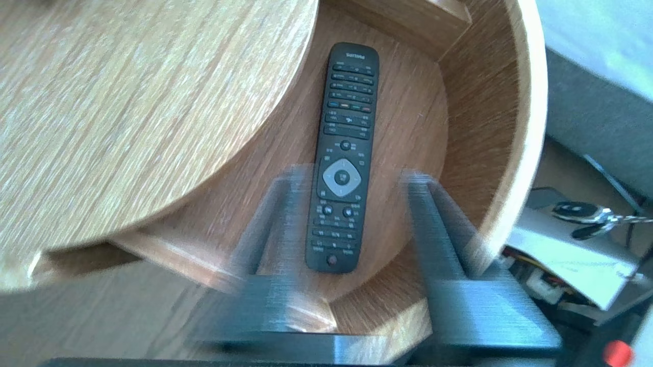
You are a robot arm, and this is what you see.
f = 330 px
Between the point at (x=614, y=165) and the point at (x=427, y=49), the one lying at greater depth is the point at (x=614, y=165).
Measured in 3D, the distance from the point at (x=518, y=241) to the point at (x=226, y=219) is 464 mm.
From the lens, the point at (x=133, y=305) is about 751 mm away.
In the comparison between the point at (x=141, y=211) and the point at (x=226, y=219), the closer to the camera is the point at (x=141, y=211).
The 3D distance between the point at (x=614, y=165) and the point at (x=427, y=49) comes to 607 mm.
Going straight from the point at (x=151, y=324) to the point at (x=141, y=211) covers 689 mm.
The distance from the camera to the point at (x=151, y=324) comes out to 747 mm.
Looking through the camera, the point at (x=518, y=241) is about 529 mm away.
